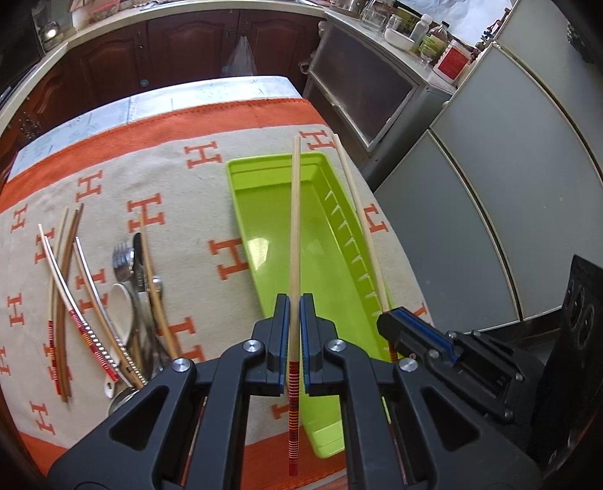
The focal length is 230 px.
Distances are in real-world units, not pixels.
The Euclidean distance from the spot at (195,407) to the spot at (279,249) measures 7.6 in.
As the crow flies, the spot at (183,306) to the spot at (130,311) is 2.1 in.
The distance between the lens and the spot at (411,71) is 17.4 in.
The nearer to the camera, of the spot at (279,249) and the spot at (195,407), is the spot at (195,407).
Measured point to point, the spot at (155,79) and the spot at (411,71) are 37.5 in apart.
